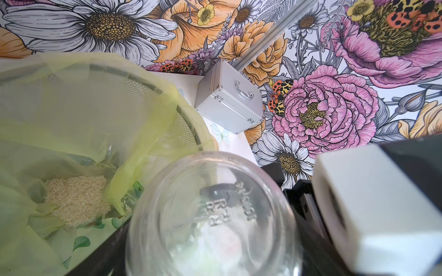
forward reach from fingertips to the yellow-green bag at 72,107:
4.3 inches
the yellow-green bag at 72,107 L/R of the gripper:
left
